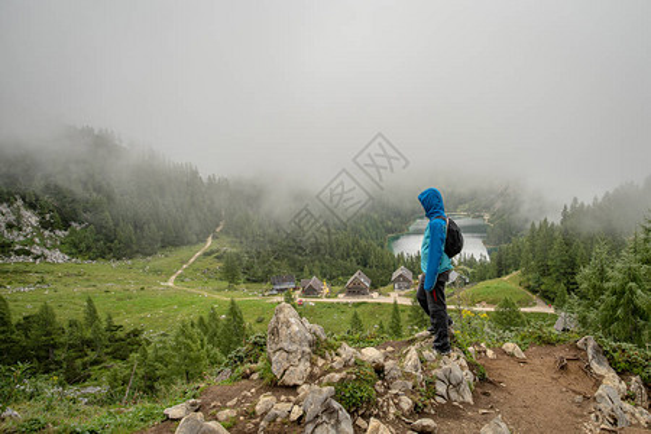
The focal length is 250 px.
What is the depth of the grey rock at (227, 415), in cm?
462.1
